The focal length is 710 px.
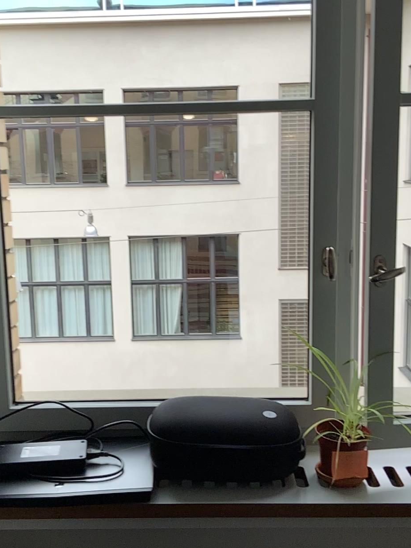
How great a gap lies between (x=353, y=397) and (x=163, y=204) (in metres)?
2.08

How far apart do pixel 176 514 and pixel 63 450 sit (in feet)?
0.96

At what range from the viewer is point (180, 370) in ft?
12.5

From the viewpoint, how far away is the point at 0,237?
5.37 feet

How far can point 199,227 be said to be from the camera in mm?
3517

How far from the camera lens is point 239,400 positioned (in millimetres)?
1567

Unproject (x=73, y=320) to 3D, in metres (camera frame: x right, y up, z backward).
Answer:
(-0.77, -0.27, -4.12)

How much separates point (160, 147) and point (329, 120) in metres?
2.26

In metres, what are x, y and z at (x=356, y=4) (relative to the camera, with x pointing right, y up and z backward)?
(0.34, 0.60, -1.58)

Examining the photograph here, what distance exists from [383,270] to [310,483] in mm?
479

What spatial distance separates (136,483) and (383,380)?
22.7 inches

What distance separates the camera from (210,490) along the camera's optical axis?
1.51 m

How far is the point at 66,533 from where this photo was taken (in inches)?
64.9

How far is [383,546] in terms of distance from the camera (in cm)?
167

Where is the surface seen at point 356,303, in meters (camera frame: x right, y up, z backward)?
(0.34, -0.07, -1.60)

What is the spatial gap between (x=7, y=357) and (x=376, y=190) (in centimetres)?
94

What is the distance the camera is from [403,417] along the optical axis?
169 cm

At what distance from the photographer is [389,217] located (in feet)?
4.93
